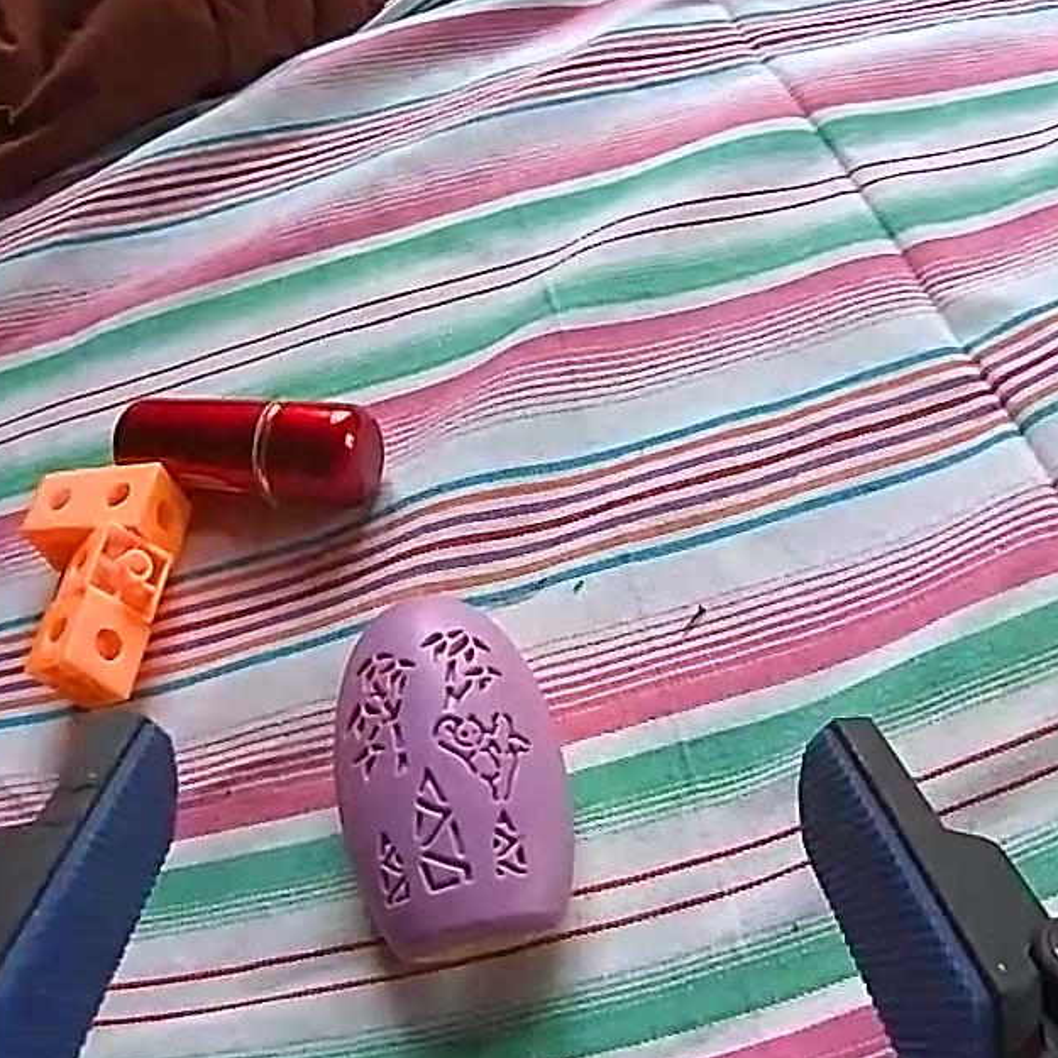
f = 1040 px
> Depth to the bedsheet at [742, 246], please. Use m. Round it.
It's about 0.29 m away.
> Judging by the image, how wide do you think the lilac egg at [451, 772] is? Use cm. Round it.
Maybe 4 cm.
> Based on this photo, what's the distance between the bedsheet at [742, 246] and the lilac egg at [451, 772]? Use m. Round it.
My estimate is 0.18 m.
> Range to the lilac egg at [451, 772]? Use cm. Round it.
It's roughly 18 cm from the lens.
